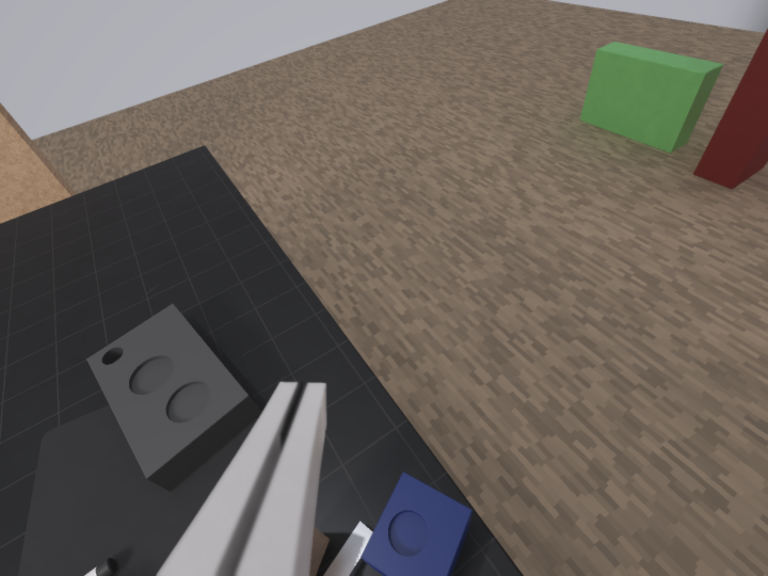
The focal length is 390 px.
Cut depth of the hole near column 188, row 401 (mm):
5
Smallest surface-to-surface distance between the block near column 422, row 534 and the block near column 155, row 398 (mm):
165
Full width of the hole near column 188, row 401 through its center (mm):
43
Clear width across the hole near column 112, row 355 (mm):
23
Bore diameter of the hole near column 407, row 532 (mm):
28
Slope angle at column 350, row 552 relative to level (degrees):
0
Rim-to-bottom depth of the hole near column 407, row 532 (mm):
4
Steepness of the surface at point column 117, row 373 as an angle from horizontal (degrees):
0
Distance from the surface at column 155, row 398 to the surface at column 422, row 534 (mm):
282
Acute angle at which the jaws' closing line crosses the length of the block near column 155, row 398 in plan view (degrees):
45
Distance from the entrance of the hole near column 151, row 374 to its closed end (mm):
5
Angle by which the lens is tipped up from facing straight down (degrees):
43
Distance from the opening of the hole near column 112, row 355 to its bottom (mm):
16
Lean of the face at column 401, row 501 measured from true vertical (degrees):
90
